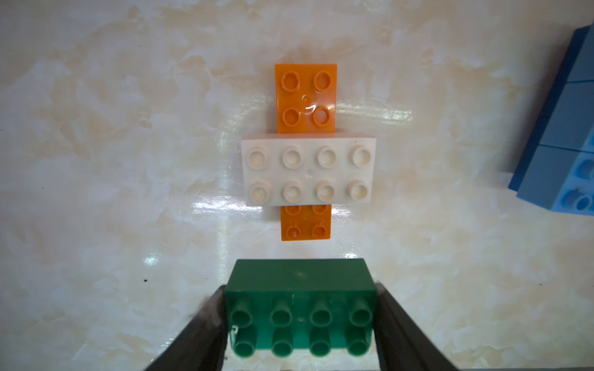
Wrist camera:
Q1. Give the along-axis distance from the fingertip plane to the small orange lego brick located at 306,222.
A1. Still 4.0 cm.

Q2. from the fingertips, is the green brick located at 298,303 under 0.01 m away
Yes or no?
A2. no

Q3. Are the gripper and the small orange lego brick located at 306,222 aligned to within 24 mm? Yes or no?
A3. yes

